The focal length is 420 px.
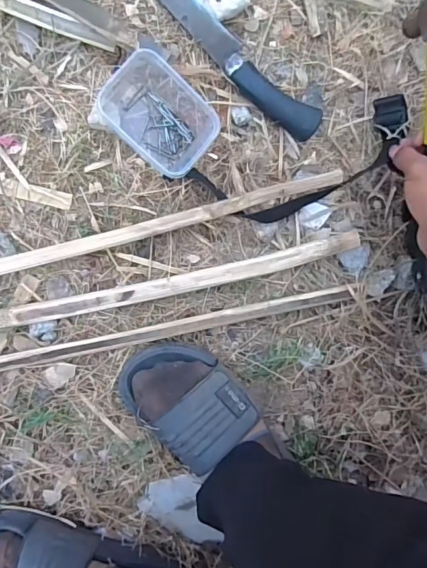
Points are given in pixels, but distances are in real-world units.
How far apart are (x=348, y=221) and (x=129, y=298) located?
262 millimetres

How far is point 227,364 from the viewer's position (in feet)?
1.60

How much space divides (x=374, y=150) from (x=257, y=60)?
16.4 centimetres

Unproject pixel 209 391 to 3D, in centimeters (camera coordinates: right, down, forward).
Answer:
(-0.5, 11.1, 44.2)

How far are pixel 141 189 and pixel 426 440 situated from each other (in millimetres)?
476

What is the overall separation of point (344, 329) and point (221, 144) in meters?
0.25

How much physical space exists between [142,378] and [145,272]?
11.3cm

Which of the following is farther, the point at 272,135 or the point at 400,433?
the point at 400,433

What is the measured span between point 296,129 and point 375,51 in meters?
0.13

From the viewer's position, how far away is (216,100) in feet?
1.45

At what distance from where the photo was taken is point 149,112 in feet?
1.40

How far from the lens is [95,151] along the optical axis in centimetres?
42.4

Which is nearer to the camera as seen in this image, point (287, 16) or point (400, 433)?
point (287, 16)

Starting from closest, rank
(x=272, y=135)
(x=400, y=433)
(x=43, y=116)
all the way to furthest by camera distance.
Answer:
(x=43, y=116), (x=272, y=135), (x=400, y=433)

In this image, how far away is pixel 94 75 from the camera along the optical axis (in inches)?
16.48

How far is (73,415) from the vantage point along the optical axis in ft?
1.50

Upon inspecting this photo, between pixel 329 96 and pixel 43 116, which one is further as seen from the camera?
pixel 329 96

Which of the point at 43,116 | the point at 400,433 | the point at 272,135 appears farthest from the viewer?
the point at 400,433

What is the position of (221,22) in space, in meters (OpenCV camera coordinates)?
(0.008, -0.266, 0.419)

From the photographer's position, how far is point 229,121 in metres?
0.45

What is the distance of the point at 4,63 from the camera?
1.302 ft

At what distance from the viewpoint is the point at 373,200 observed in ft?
1.61

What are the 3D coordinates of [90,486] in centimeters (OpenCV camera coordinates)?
(-14.2, 23.2, 48.5)
